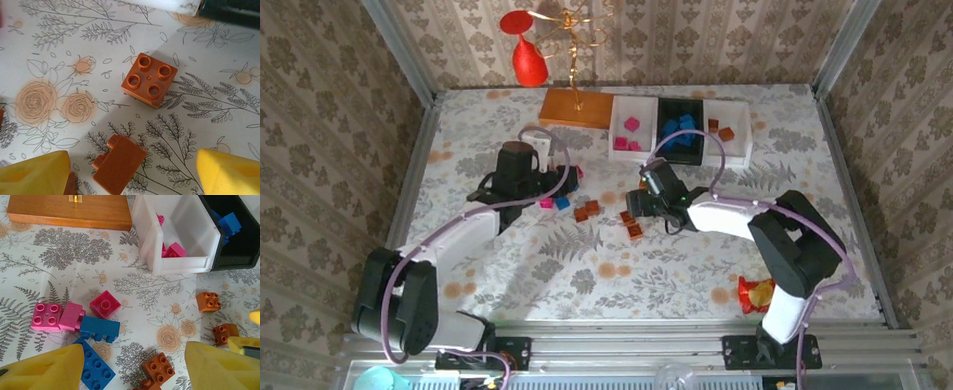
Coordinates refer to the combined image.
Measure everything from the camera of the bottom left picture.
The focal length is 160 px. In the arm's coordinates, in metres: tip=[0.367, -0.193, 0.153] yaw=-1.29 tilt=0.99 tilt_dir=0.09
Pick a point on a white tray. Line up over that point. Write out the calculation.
White tray: pixel (183, 265)
Going straight down, the gripper lands at: (108, 366)
Gap right in the picture ≈ 0.114 m
Gap up in the picture ≈ 0.156 m
Picture right, in the arm's axes = (cos(yaw), sin(yaw)) = (cos(-1.29), sin(-1.29)) = (0.277, -0.961)
Picture up, in the arm's axes = (-sin(yaw), cos(yaw)) = (0.961, 0.277)
Move = gap right * picture right + gap up * picture up = 0.114 * (0.277, -0.961) + 0.156 * (0.961, 0.277) = (0.181, -0.066) m
New position = tip + move = (0.367, -0.193) + (0.181, -0.066) = (0.548, -0.259) m
Length of the move = sqrt(0.181^2 + (-0.066)^2) = 0.193 m
Lined up to begin with (within 0.02 m)? 0.193 >= 0.02, so no
